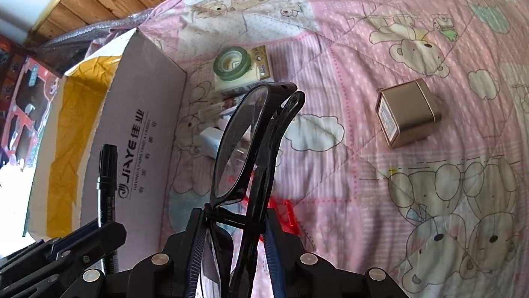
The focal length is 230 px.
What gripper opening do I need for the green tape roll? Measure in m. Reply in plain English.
The estimated width of the green tape roll is 0.048 m.
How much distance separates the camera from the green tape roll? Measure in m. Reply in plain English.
The picture puts the green tape roll at a depth of 0.274 m.
